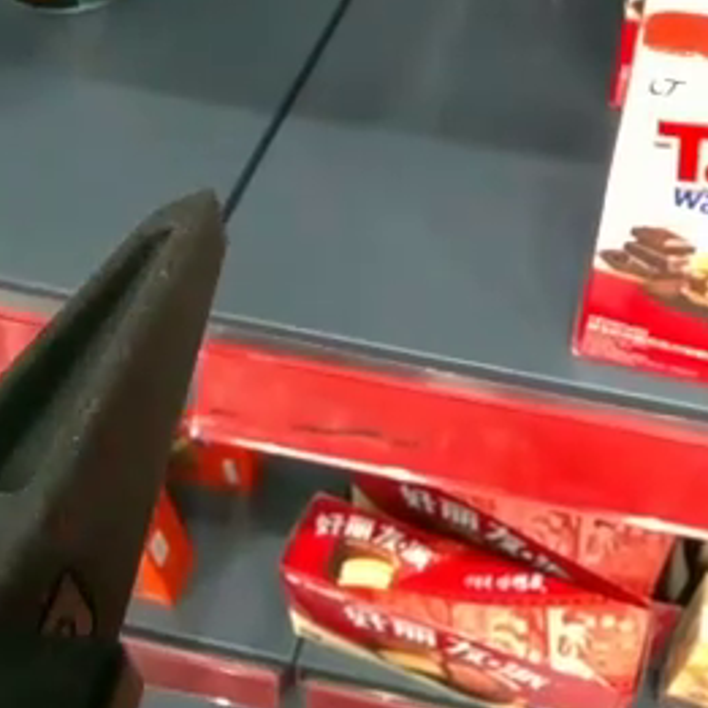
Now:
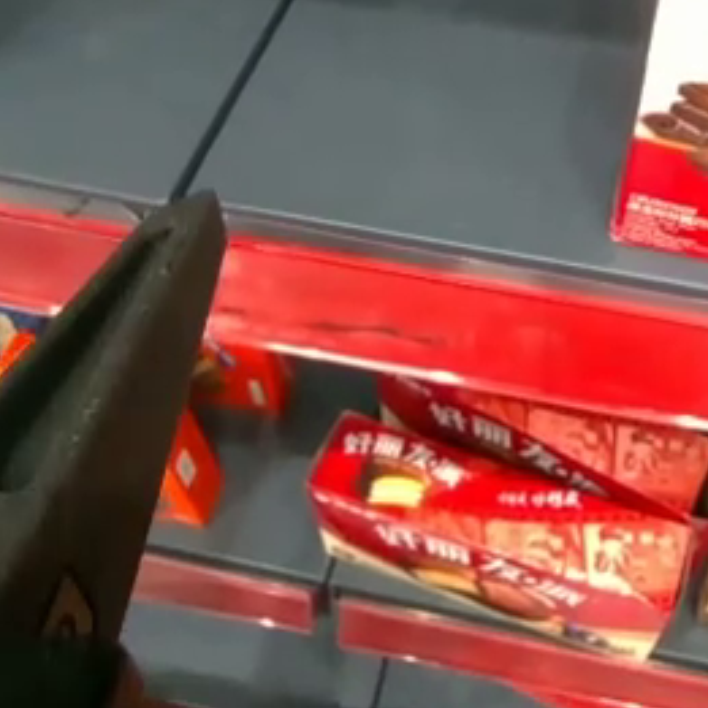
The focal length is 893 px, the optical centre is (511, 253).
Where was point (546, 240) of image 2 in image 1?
[513, 352]
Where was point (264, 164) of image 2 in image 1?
[255, 275]
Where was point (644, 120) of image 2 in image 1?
[601, 254]
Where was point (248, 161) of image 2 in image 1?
[240, 272]
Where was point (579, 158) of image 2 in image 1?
[544, 275]
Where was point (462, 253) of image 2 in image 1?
[433, 364]
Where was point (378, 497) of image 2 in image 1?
[348, 579]
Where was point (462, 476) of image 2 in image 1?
[430, 558]
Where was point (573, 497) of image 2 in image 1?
[538, 580]
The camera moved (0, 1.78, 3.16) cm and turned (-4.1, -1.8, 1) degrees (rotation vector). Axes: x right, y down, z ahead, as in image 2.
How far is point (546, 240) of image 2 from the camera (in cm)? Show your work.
Same point in image 1: (513, 352)
Lens distortion: small
Corrected for the turn = (513, 352) rotated by (4.1, 1.8, -1) degrees = (542, 287)
Parallax in y = 287 − 240 = 47 px
Pixels from centre = 287 − 253 = 34 px
Depth = (focal length × move down − pixels from centre × move ahead) / parallax = (893 × 1.78 − 34 × 3.16) / 47 = (1589.54 − 107.44) / 47 = 1482.1 / 47 = 31.5 cm
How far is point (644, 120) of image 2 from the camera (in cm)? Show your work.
Same point in image 1: (601, 254)
Lens distortion: small
Corrected for the turn = (601, 254) rotated by (4.1, 1.8, -1) degrees = (629, 188)
Parallax in y = 188 − 120 = 68 px
Pixels from centre = 188 − 253 = -65 px
Depth = (focal length × move down − pixels from centre × move ahead) / parallax = (893 × 1.78 − (-65) × 3.16) / 68 = (1589.54 − (-205.4)) / 68 = 1794.94 / 68 = 26.4 cm
